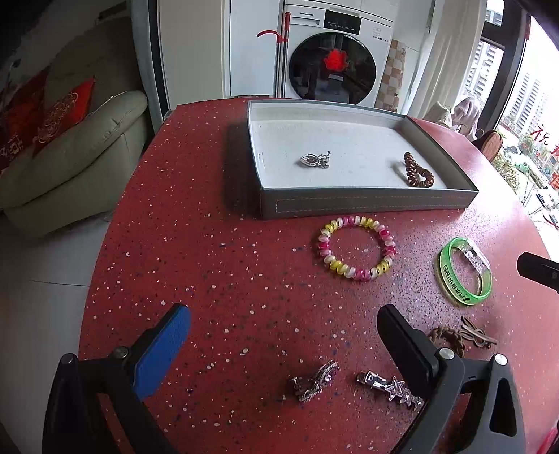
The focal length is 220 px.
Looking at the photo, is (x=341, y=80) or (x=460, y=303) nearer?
(x=460, y=303)

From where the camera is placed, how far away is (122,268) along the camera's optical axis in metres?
0.162

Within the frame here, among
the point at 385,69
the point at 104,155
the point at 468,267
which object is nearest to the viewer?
the point at 468,267

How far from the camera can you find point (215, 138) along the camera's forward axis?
29.2 centimetres

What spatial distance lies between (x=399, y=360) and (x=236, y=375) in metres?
0.101

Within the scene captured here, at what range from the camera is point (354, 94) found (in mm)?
1104

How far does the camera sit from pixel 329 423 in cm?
9.9

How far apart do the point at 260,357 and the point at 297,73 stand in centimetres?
126.8

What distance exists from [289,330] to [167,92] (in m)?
1.041

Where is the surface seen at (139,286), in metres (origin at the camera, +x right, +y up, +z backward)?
(-0.117, -0.047, -0.154)

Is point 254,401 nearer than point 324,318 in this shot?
Yes

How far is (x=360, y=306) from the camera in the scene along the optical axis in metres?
0.153

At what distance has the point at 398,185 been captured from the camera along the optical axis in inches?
9.52

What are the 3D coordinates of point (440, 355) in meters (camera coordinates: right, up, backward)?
(0.060, -0.047, -0.056)

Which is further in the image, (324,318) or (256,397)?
(324,318)

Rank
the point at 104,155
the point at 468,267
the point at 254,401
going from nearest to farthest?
the point at 254,401, the point at 468,267, the point at 104,155

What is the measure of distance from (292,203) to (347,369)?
0.136 metres

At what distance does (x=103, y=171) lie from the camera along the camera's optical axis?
63.3 centimetres

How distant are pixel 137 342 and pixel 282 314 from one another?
0.103 m

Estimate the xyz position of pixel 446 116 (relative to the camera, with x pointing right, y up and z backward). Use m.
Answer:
(0.708, 0.492, -0.667)

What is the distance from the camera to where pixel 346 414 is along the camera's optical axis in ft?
0.336

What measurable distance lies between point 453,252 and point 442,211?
6.3 centimetres

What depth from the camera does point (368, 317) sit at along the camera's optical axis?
14.7cm
